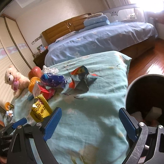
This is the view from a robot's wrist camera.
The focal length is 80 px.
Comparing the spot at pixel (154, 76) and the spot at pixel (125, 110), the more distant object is the spot at pixel (154, 76).
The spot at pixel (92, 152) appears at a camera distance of 0.085 m.
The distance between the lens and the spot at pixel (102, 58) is 0.274 m.
